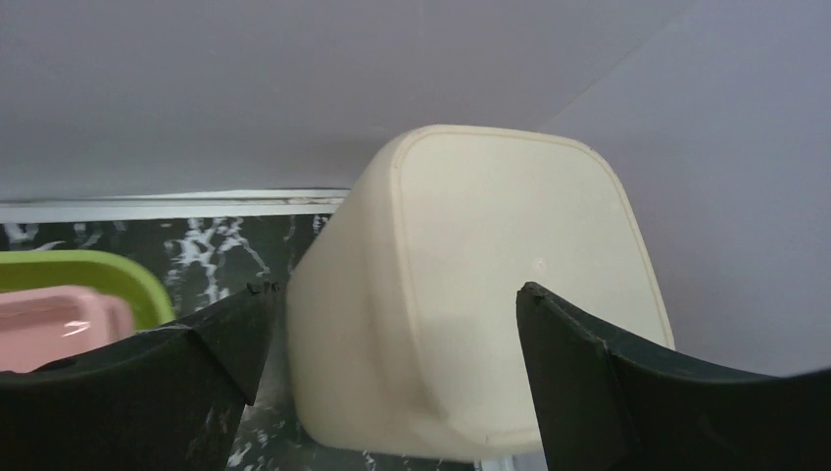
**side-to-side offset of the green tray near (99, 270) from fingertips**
left 9 inches

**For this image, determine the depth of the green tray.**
12 inches

